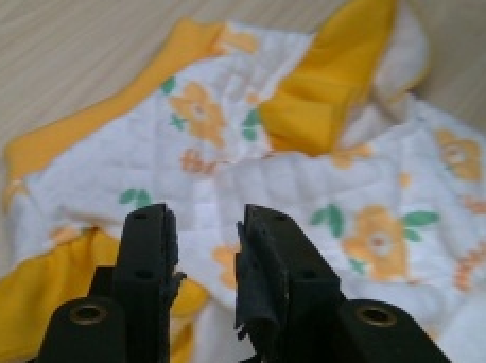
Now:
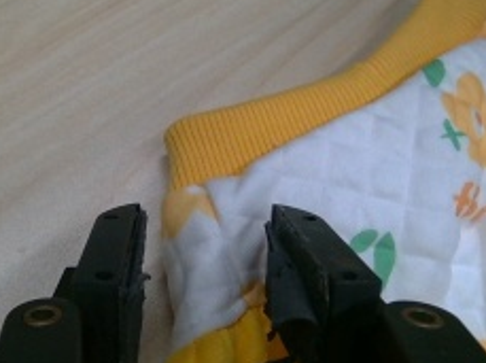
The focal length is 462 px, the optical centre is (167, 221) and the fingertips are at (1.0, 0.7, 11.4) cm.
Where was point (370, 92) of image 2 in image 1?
[130, 104]
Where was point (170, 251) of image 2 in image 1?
[7, 222]
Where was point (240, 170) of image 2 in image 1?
[44, 166]
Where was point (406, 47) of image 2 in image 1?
[156, 71]
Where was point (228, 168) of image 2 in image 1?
[37, 166]
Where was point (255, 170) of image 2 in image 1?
[53, 165]
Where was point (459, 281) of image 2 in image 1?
[201, 213]
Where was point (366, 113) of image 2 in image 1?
[122, 118]
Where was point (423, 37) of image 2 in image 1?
[166, 63]
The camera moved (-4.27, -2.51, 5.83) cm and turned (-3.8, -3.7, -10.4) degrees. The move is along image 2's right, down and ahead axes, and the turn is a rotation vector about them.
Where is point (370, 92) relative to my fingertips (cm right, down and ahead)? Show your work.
Match in image 1: (130, 104)
Lens distortion: small
With the camera's turn undone = (130, 104) rotated by (3.8, 3.7, 10.4) degrees = (184, 69)
Shift in x = 184 − 370 = -186 px
Pixels from centre = 184 − 167 = 17 px
Depth = (focal length × move right − pixels from centre × move ahead) / shift = (462 × (-4.27) − 17 × 5.83) / (-186) = (-1972.74 − 99.11) / (-186) = -2071.85 / (-186) = 11.1 cm
Right of the camera = (x − centre x) × depth / focal length = (370 − 167) × 11.1 / 462 = 4.9 cm
Down from the camera = (y − centre y) × depth / focal length = (92 − 221) × 11.1 / 462 = -3.1 cm
Offset = (right, down, depth) − fingertips = (4.9, -3.1, 11.1) − (1.0, 0.7, 11.4) = (3.9, -3.8, -0.3) cm
Between the fingers? no
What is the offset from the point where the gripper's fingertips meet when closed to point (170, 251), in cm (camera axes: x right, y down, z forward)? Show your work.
Match in image 1: (7, 222)
Lens distortion: small
With the camera's turn undone = (7, 222) rotated by (3.8, 3.7, 10.4) degrees = (44, 166)
Shift in x = 44 − 170 = -126 px
Pixels from centre = 44 − 167 = -123 px
Depth = (focal length × move right − pixels from centre × move ahead) / shift = (462 × (-4.27) − (-123) × 5.83) / (-126) = (-1972.74 − (-717.09)) / (-126) = -1255.65 / (-126) = 10.0 cm
Right of the camera = (x − centre x) × depth / focal length = (170 − 167) × 10.0 / 462 = 0.1 cm
Down from the camera = (y − centre y) × depth / focal length = (251 − 221) × 10.0 / 462 = 0.6 cm
Offset = (right, down, depth) − fingertips = (0.1, 0.6, 10.0) − (1.0, 0.7, 11.4) = (-0.9, -0.1, -1.4) cm
Between the fingers? yes
